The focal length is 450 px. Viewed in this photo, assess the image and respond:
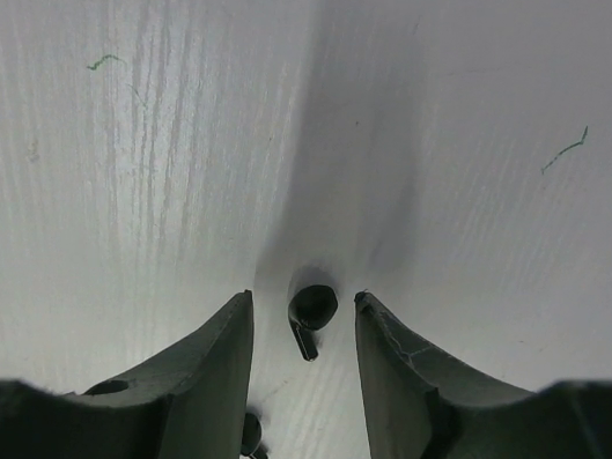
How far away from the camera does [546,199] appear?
14.1 cm

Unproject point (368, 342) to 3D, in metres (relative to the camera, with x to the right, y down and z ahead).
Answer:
(0.016, 0.029, 0.114)

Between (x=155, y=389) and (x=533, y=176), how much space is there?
4.83 inches

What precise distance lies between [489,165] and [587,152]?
2.9cm

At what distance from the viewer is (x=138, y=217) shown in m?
0.15

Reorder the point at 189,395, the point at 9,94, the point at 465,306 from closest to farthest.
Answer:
the point at 189,395 → the point at 9,94 → the point at 465,306

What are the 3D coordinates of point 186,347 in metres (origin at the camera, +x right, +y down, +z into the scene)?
(-0.025, 0.025, 0.096)

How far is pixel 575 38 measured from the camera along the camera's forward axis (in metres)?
0.12

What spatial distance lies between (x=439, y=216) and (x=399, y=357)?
0.07 m

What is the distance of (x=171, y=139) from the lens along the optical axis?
0.446 feet

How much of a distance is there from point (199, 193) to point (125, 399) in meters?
0.09

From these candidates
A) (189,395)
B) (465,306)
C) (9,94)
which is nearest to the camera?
(189,395)

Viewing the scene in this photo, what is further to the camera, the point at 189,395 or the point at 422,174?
the point at 422,174

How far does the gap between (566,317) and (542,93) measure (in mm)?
82

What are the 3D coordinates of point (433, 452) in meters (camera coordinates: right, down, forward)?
(0.017, 0.030, 0.059)

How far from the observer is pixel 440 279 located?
155mm

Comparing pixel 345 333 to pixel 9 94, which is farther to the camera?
pixel 345 333

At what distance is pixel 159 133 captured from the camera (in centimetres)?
13.5

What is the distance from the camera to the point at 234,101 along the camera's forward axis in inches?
5.15

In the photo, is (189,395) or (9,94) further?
(9,94)

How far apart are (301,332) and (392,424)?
8.2 cm

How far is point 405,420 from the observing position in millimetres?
73

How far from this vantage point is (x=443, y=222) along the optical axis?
0.14 metres
